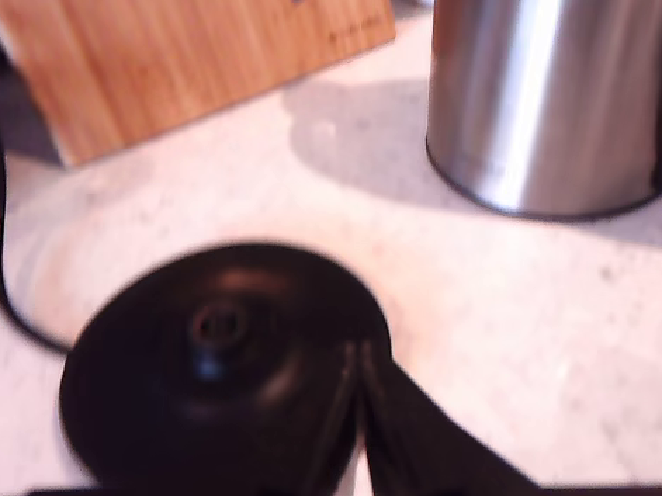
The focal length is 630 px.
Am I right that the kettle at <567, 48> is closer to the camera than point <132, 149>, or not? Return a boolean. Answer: true
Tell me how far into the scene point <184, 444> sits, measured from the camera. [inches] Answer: 10.5 inches
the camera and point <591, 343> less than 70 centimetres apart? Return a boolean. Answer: true
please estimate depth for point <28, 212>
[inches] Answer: 16.3 inches
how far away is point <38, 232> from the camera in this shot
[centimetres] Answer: 39.9 centimetres
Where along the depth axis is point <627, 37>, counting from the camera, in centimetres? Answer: 28.9 centimetres
